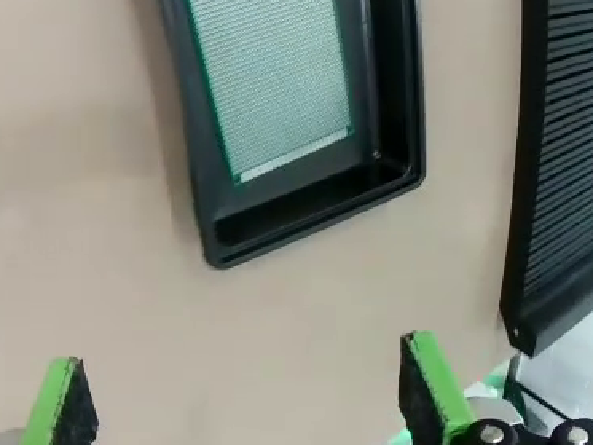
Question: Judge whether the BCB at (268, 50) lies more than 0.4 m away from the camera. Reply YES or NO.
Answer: NO.

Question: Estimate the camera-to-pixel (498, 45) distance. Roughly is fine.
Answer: Maybe 0.36 m.

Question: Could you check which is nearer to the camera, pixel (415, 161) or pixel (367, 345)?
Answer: Pixel (415, 161) is closer.

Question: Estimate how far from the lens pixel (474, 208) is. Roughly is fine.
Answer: 0.41 m.

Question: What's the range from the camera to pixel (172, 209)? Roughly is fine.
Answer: It's roughly 0.28 m from the lens.

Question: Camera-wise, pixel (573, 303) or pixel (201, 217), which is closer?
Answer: Pixel (201, 217) is nearer.

